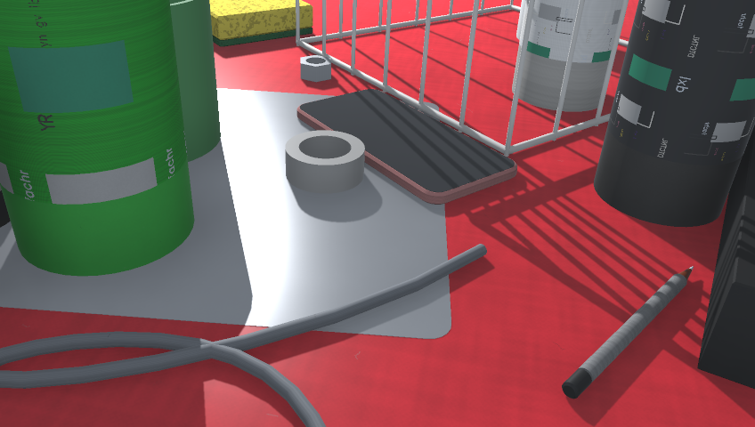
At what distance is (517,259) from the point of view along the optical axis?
345mm

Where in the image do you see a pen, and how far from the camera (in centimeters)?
(624, 335), 28.7 centimeters

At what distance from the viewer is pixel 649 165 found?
0.37 m

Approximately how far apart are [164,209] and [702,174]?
0.937ft

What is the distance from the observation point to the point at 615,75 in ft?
1.98

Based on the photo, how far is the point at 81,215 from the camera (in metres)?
0.30

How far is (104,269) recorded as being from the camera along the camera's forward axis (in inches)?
12.43

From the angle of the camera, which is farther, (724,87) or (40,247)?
(724,87)

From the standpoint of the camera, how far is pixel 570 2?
481mm

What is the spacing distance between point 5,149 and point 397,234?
0.626 feet

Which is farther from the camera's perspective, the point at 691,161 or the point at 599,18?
the point at 599,18

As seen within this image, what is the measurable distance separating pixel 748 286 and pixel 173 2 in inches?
14.70

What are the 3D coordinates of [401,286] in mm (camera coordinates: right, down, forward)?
(12, 34, 311)

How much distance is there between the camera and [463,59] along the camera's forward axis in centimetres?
62.1

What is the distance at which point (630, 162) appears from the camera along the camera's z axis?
37.7cm

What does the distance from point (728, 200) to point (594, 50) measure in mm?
159

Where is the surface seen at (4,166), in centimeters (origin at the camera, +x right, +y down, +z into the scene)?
(-16.5, -2.1, 29.3)

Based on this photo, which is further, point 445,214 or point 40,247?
point 445,214
